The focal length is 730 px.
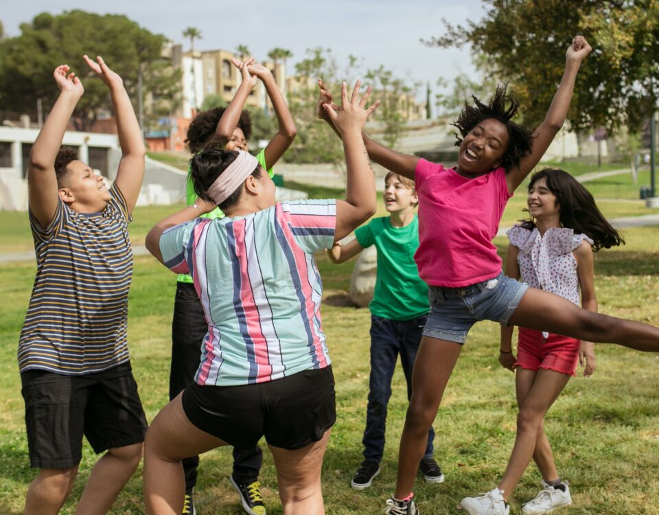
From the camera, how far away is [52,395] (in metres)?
3.31

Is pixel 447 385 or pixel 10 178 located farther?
pixel 10 178

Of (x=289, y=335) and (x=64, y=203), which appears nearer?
(x=289, y=335)

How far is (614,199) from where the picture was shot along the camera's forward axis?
3522cm

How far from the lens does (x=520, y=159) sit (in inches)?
147

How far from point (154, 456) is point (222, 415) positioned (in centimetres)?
43

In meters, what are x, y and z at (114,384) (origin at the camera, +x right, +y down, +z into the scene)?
(-1.04, 0.62, 3.52)

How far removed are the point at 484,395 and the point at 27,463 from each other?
3.65 m

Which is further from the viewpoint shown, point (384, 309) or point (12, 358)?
point (12, 358)

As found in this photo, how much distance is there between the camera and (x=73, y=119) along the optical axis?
241 feet

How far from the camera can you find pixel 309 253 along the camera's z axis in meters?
2.86

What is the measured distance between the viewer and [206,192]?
9.71ft

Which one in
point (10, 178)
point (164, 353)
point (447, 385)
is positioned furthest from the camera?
point (10, 178)

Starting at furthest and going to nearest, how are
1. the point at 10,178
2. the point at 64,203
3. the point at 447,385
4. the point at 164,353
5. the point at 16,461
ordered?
1. the point at 10,178
2. the point at 164,353
3. the point at 447,385
4. the point at 16,461
5. the point at 64,203

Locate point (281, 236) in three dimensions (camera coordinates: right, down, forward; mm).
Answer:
(-181, -80, 2766)

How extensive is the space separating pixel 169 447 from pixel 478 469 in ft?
8.24

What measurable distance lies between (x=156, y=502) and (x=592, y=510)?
247 centimetres

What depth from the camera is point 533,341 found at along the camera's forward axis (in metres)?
4.07

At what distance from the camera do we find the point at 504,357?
4414 millimetres

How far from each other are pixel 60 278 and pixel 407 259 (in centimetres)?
222

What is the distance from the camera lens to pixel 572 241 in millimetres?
4125

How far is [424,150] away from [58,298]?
205 feet

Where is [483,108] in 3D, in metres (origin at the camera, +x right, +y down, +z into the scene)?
(0.80, -0.78, 3.80)
